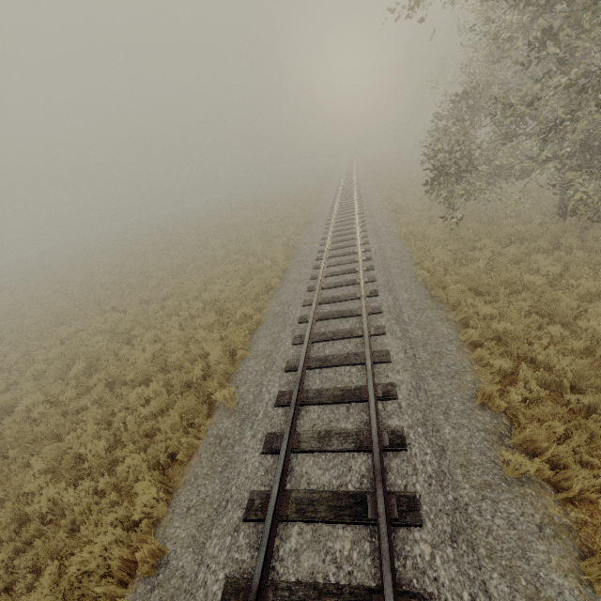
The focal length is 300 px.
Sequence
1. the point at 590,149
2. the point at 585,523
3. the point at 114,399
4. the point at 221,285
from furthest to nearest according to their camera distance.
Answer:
the point at 221,285 → the point at 590,149 → the point at 114,399 → the point at 585,523

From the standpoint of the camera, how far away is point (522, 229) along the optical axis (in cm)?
1209

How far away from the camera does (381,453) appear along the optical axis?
4793 millimetres

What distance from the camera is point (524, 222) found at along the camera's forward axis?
517 inches

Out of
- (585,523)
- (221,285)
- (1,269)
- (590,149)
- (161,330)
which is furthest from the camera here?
(1,269)

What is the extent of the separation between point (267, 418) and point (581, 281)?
28.8ft

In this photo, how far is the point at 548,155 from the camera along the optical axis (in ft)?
29.5

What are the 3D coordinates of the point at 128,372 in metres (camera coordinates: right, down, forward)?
(-5.42, 2.26, 9.45)

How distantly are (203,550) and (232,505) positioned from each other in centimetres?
64

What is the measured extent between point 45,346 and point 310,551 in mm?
15283

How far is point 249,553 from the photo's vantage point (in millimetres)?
4051

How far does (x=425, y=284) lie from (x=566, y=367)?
16.0ft

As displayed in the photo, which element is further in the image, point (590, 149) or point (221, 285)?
point (221, 285)

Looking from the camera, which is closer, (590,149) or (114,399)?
(114,399)

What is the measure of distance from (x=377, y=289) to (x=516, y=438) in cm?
581

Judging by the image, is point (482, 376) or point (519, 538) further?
point (482, 376)

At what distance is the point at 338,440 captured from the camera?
5195 mm

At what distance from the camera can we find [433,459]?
4.64 metres

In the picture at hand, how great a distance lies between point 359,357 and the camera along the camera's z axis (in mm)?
7023

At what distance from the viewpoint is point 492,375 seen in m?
6.39

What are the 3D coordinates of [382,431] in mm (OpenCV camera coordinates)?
(1407, 2243, 5145)

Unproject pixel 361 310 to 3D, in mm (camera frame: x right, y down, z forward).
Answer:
(1786, 291, 8859)
